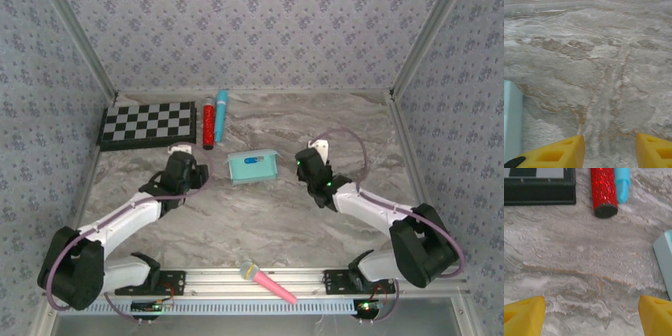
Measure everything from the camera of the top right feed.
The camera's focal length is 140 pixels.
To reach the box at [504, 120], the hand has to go left.
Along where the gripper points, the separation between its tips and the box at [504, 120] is 59 millimetres.
